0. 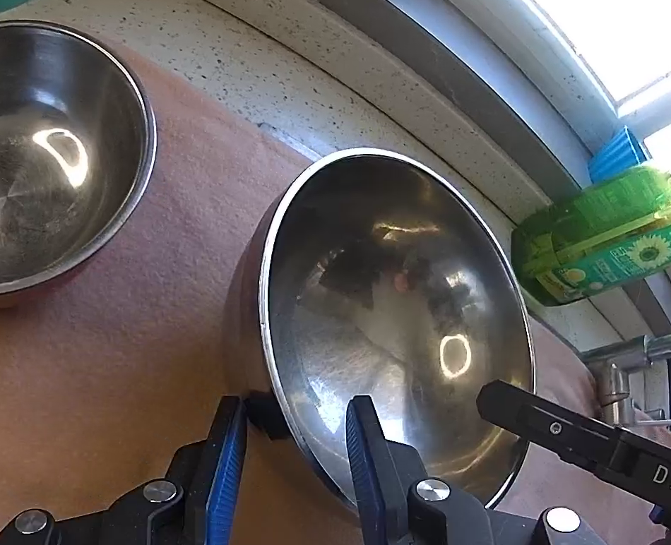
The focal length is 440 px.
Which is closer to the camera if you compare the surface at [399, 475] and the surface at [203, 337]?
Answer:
the surface at [399, 475]
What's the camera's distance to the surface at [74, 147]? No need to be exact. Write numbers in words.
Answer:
fourteen centimetres
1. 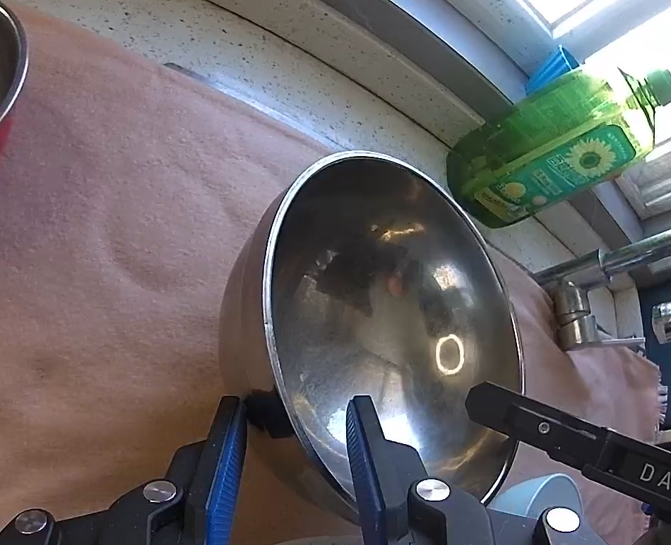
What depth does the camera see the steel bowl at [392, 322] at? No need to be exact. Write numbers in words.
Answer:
eighteen centimetres
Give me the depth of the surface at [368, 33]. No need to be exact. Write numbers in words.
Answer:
thirty-four centimetres
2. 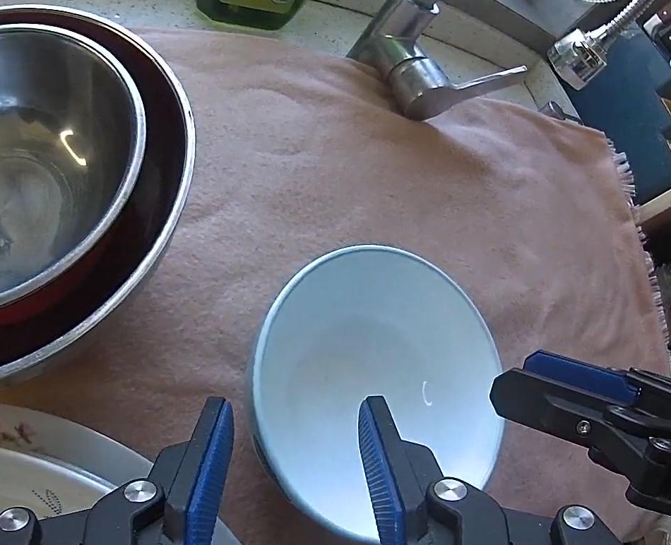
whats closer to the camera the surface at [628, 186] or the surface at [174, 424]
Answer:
the surface at [174, 424]
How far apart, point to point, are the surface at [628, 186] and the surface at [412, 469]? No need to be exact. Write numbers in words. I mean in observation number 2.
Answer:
forty-nine centimetres
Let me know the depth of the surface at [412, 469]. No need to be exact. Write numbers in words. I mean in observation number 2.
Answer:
nine centimetres
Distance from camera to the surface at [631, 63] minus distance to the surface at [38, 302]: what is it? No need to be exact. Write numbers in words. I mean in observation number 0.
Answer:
twenty-four centimetres
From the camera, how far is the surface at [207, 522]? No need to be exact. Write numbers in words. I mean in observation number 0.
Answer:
seven centimetres
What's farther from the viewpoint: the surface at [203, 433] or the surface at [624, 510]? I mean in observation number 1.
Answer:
the surface at [624, 510]
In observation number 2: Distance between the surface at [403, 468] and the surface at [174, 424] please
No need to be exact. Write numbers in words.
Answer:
ten centimetres
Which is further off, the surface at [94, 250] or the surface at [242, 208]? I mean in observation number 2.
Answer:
the surface at [242, 208]
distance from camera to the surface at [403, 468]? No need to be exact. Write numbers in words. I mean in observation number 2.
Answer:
nine centimetres
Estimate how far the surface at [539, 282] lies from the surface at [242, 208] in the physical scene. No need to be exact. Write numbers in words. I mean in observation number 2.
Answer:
twenty-two centimetres
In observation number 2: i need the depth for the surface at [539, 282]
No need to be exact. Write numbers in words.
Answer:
thirty centimetres
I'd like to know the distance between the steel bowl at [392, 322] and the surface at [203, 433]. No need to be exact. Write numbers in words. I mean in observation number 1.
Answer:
nine centimetres
